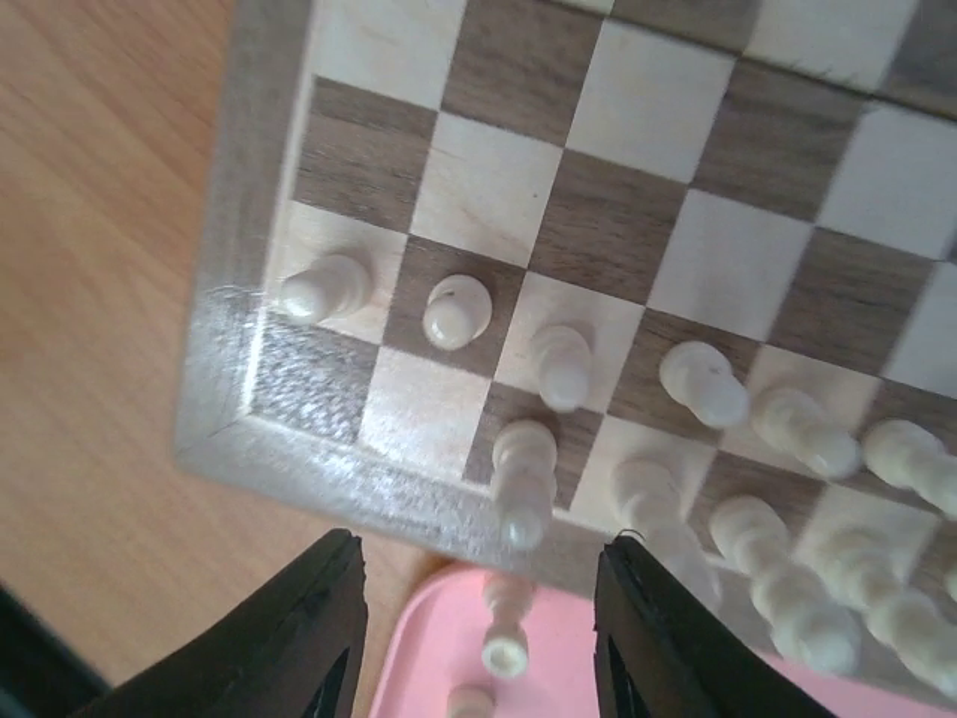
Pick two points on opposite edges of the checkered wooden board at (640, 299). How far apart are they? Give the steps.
Actual size ≈ 12.1 cm
Edge pixels: (586, 523), (703, 45)
Apparent size = √((703 - 586)² + (523 - 45)²) = 492 px
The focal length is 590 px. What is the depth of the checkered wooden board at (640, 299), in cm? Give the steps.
Depth = focal length × actual size / apparent size = 590 × 12.1 / 492 = 14.5 cm
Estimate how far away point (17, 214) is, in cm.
17.9
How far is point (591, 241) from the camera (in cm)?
14.1
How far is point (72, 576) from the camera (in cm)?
21.1
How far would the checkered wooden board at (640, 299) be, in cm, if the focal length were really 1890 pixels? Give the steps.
Depth = focal length × actual size / apparent size = 1890 × 12.1 / 492 = 46.5 cm
